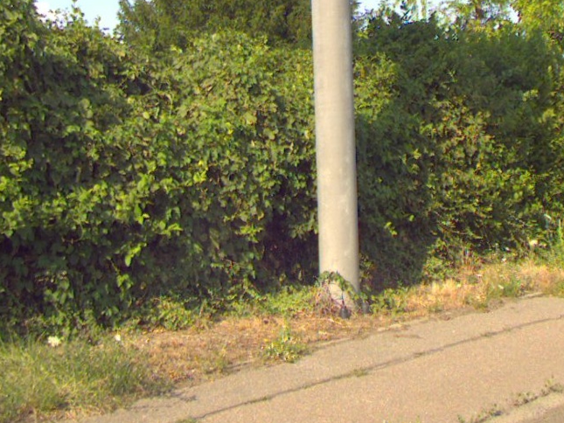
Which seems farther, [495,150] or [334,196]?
[495,150]

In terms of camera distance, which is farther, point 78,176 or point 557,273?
point 557,273

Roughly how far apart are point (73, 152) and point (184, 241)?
43.4 inches

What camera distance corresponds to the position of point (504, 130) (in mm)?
9057

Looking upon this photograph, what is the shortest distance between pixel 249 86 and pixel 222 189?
0.98 metres

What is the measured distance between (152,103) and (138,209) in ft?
3.44

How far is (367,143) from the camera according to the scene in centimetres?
762

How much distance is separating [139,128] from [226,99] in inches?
44.3

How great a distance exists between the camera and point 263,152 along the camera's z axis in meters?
6.61

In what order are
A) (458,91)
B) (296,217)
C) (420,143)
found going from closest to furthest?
(296,217), (420,143), (458,91)

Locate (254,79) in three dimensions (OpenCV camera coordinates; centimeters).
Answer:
(-22, -101, 686)

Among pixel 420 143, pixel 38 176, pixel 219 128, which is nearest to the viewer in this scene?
pixel 38 176

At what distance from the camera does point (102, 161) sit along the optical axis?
5.57 m

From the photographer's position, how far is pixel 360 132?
7.36 meters

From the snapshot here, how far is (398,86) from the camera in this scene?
327 inches

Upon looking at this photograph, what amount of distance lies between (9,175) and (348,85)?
376 cm

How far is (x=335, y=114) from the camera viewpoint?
6.53 m

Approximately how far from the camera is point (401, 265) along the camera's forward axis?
7847mm

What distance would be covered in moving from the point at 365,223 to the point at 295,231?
3.87ft

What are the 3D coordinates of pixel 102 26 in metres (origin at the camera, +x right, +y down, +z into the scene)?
(-1.56, -1.55, 7.37)

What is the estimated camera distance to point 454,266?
8.44 meters

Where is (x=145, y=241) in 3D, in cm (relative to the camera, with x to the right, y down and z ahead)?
(-96, 20, 604)

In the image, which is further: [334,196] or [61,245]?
[334,196]
